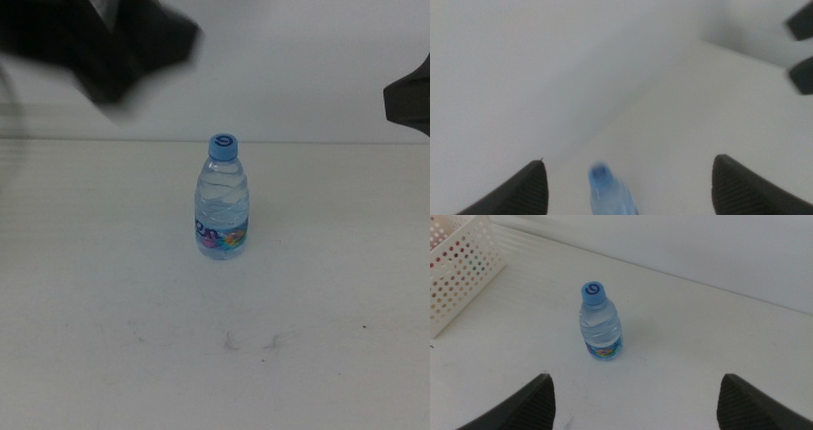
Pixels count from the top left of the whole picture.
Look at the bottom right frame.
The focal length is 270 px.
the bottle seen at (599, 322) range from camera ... 39 cm
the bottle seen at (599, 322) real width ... 6 cm
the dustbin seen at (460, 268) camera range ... 52 cm
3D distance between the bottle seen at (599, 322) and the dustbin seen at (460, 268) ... 32 cm
